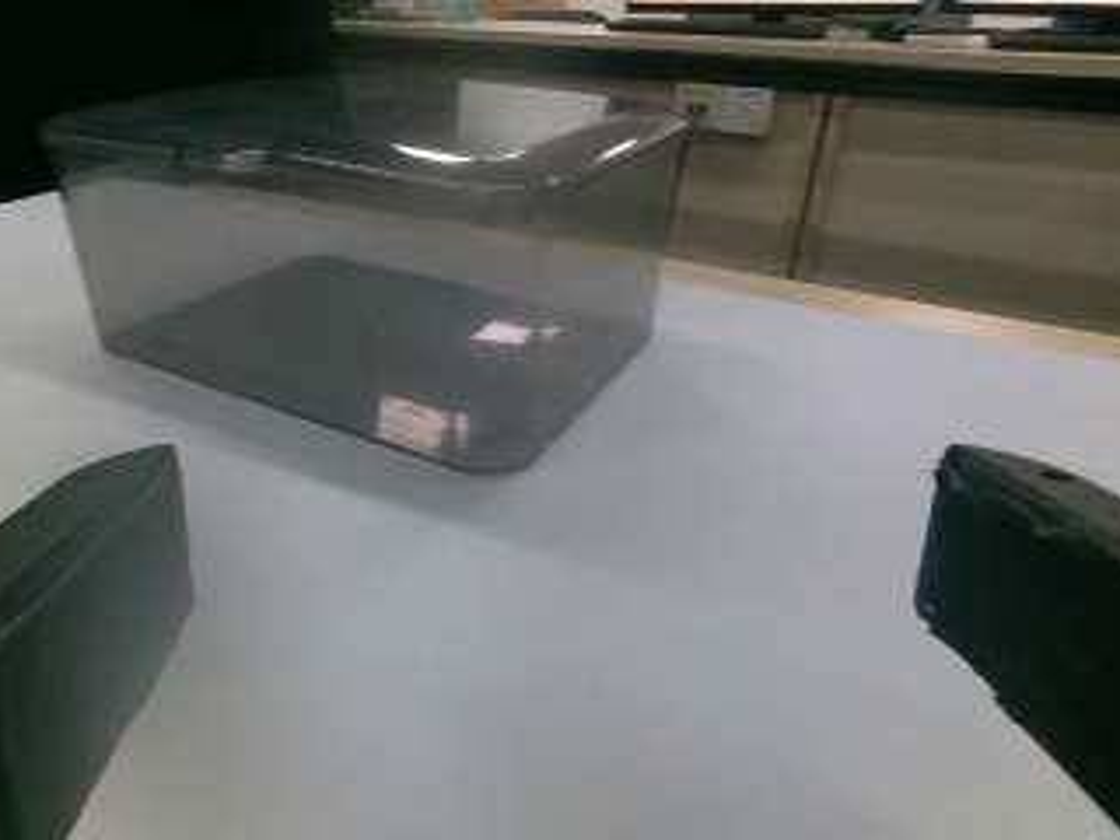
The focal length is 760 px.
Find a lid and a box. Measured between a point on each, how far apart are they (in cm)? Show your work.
Lid: pixel (460, 138), depth ≈ 25.5 cm
Box: pixel (372, 239), depth ≈ 24.0 cm
Difference in the image plane ≈ 4.6 cm
Depth difference = 25.5 - 24.0 = 1.5 cm
Distance = √(difference in the image plane² + depth difference²) = √(4.6² + 1.5²) = 4.8 cm
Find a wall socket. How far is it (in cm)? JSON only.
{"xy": [726, 110], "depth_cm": 136.5}
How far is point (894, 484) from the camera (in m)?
0.263
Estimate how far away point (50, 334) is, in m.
0.367
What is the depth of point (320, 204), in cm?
24.5
